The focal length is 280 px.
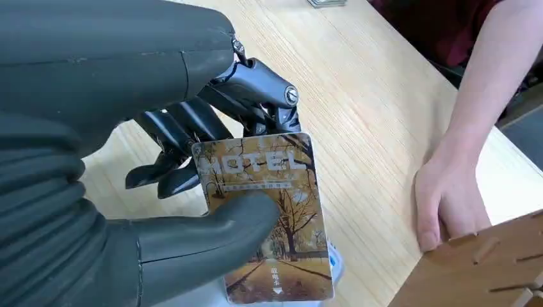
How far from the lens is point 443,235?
24.8 cm

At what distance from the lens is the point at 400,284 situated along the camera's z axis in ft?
0.706

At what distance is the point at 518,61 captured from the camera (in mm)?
303

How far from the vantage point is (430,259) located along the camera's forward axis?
22.6cm

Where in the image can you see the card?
(298, 219)

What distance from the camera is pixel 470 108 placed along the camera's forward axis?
0.294m

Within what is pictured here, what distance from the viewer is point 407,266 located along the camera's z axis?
0.227 m
